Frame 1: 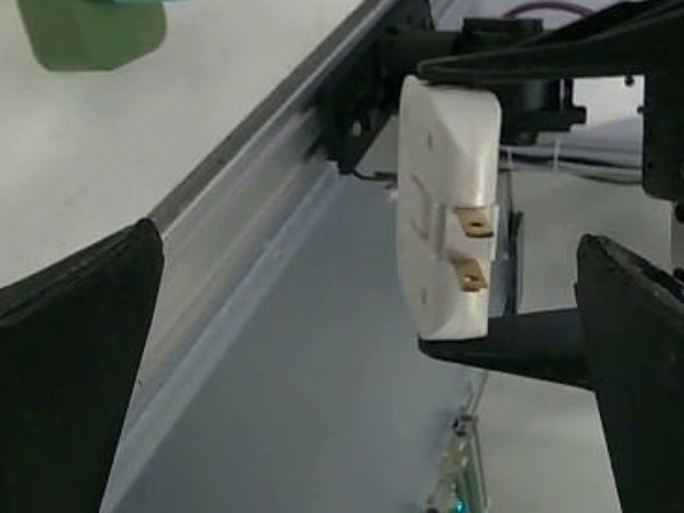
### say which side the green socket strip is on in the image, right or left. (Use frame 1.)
left

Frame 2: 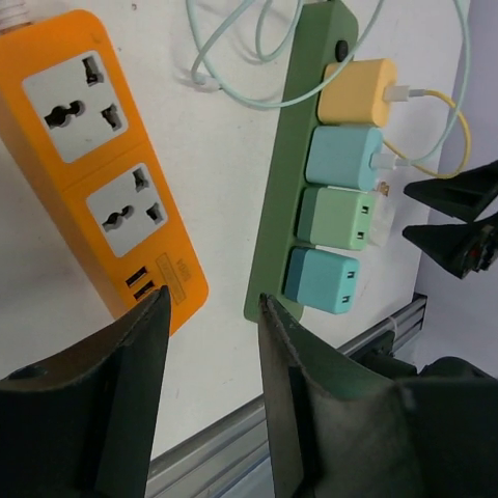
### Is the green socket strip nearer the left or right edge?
right

